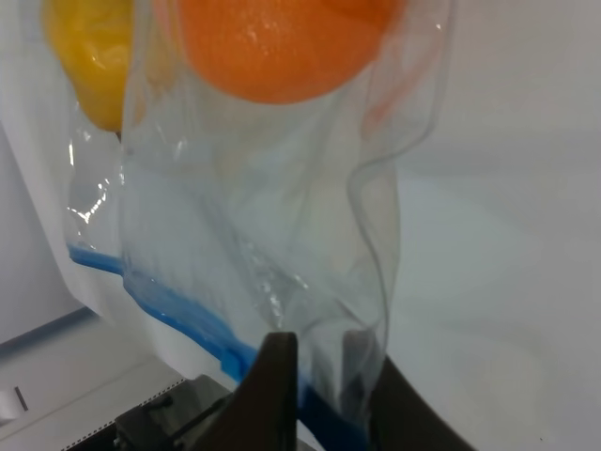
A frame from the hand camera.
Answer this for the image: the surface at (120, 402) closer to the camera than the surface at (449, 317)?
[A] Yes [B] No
[B]

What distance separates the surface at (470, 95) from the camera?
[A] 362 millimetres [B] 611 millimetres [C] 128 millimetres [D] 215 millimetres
[D]

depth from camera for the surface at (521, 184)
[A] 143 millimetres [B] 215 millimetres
[B]

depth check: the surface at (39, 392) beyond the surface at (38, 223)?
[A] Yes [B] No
[A]

